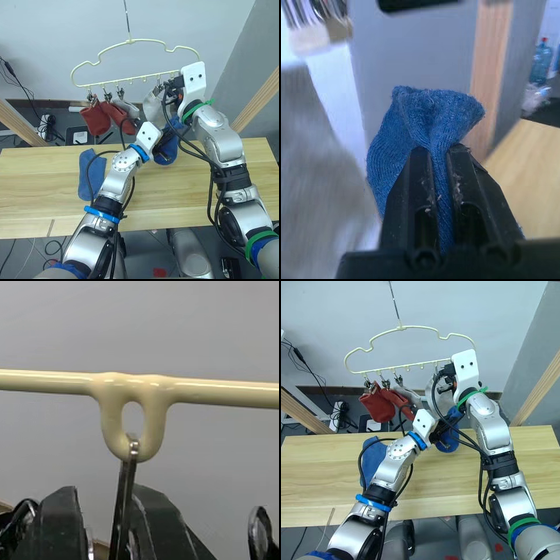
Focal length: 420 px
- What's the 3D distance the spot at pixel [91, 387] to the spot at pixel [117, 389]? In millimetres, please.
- 7 mm
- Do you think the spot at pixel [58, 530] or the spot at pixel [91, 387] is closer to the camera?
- the spot at pixel [58, 530]
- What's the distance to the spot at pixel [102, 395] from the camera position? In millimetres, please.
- 94 mm
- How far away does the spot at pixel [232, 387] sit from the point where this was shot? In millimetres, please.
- 96 mm
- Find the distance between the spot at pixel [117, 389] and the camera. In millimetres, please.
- 93 mm
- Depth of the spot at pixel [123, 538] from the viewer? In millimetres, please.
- 83 mm
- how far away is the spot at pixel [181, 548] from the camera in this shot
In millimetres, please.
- 73 mm
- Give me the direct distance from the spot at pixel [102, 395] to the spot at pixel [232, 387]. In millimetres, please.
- 28 mm
